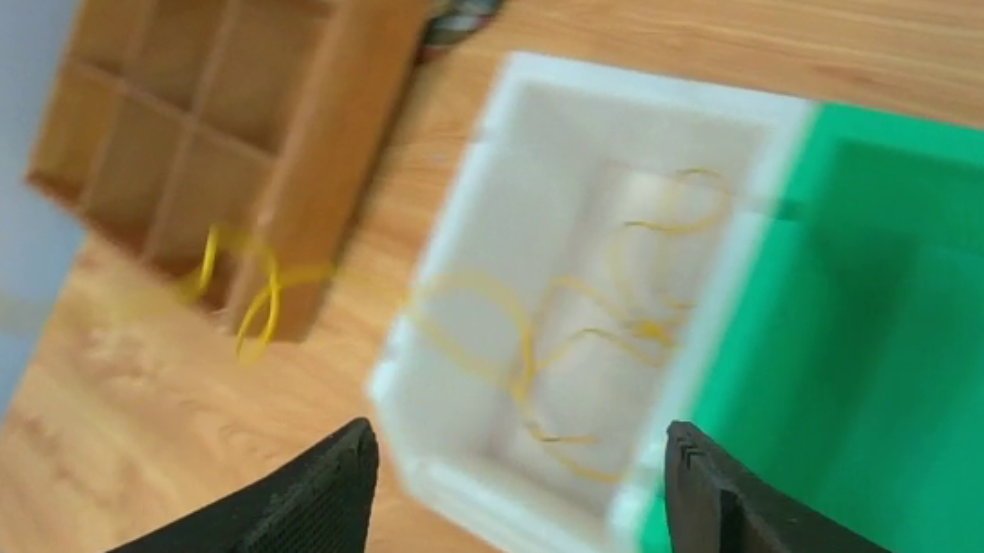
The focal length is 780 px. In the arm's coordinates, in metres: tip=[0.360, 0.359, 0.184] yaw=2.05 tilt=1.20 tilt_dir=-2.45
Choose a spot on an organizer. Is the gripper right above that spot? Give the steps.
Organizer: pixel (238, 62)
Spot straight below the gripper: (747, 502)
Error right in the picture ~ -0.251 m
Error up in the picture ~ 0.242 m
Picture right, in the arm's axes = (cos(yaw), sin(yaw)) = (cos(2.05), sin(2.05)) = (-0.461, 0.887)
Picture up, in the arm's axes = (-sin(yaw), cos(yaw)) = (-0.887, -0.461)
Move = error right * picture right + error up * picture up = -0.251 * (-0.461, 0.887) + 0.242 * (-0.887, -0.461) = (-0.099, -0.334) m
New position = tip + move = (0.360, 0.359) + (-0.099, -0.334) = (0.261, 0.025) m
Length of the move = sqrt((-0.099)**2 + (-0.334)**2) = 0.348 m
Lined up (within 0.02 m)? 0.348 >= 0.02, so no
